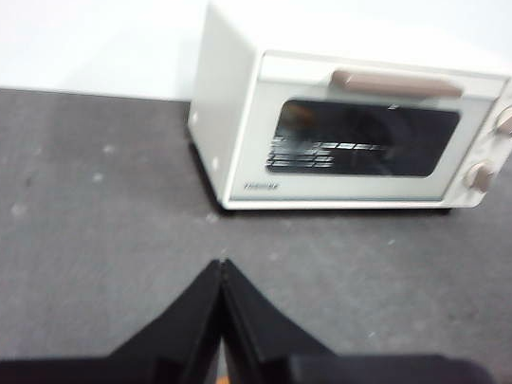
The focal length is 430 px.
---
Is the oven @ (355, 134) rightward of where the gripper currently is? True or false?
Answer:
true
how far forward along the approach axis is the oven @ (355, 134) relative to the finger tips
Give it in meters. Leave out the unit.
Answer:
0.350
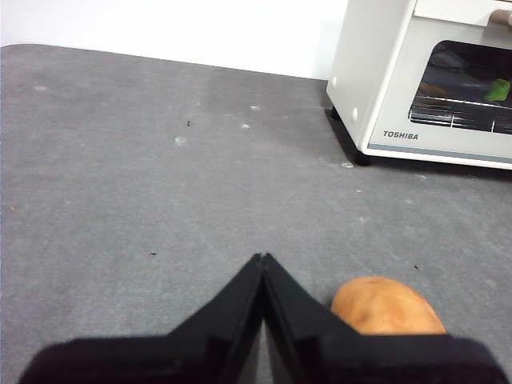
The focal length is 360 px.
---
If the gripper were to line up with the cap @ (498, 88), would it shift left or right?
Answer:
right
